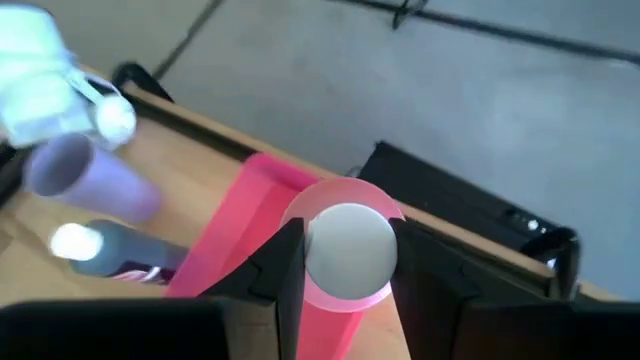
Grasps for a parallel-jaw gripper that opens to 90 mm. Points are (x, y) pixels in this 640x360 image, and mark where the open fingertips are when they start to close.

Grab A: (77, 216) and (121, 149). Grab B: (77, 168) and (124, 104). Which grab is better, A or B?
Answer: A

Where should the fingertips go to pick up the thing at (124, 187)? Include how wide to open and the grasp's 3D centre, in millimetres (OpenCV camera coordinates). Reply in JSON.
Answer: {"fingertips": [[55, 210], [106, 140]], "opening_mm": 90, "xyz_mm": [-261, -3, 356]}

